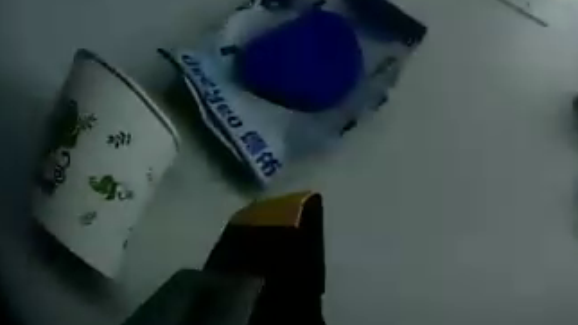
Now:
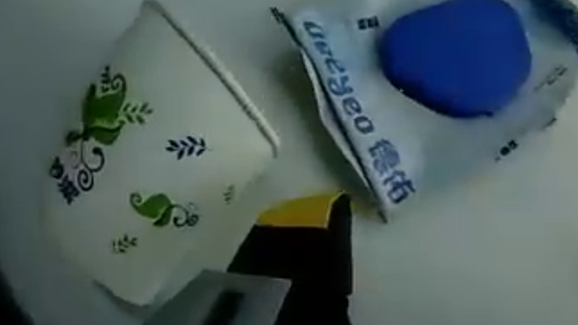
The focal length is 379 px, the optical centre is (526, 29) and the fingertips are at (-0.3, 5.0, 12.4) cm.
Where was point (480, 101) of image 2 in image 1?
[324, 95]
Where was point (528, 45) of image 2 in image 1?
[359, 45]
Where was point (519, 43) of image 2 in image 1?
[351, 45]
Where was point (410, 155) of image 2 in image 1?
[273, 140]
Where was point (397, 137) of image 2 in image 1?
[262, 128]
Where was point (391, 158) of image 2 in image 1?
[259, 143]
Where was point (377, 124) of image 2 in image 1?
[245, 120]
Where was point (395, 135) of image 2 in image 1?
[260, 127]
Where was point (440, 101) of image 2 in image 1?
[291, 99]
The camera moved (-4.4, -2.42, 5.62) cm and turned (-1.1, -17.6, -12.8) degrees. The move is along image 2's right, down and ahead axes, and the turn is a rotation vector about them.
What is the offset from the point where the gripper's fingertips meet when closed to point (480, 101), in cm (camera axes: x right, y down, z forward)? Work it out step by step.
In image 1: (324, 95)
Lens distortion: large, but it mostly cancels out here
Without the rotation = (324, 95) rotated by (1.1, 17.6, 12.8) degrees = (448, 52)
Shift in y = 52 − 101 = -49 px
Pixels from centre = 52 − 29 = 23 px
Depth = (focal length × move down − pixels from centre × move ahead) / shift = (379 × (-2.42) − 23 × 5.62) / (-49) = (-917.18 − 129.26) / (-49) = -1046.44 / (-49) = 21.4 cm
Right of the camera = (x − centre x) × depth / focal length = (480 − 526) × 21.4 / 379 = -2.6 cm
Down from the camera = (y − centre y) × depth / focal length = (101 − 29) × 21.4 / 379 = 4.1 cm
Offset = (right, down, depth) − fingertips = (-2.6, 4.1, 21.4) − (-0.3, 5.0, 12.4) = (-2.3, -0.9, 9.0) cm
If I closed now, would that point be between the fingertips? no
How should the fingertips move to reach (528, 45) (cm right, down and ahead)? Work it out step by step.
In image 1: (359, 45)
Lens distortion: too large to triangulate
Depth ≈ 26.1 cm
Right of the camera = (x − centre x) × depth / focal length = (528 − 526) × 26.1 / 379 = 0.1 cm
Down from the camera = (y − centre y) × depth / focal length = (45 − 29) × 26.1 / 379 = 1.1 cm
Offset = (right, down, depth) − fingertips = (0.1, 1.1, 26.1) − (-0.3, 5.0, 12.4) = (0.4, -3.9, 13.7) cm
If I closed now, would that point be between the fingertips? no
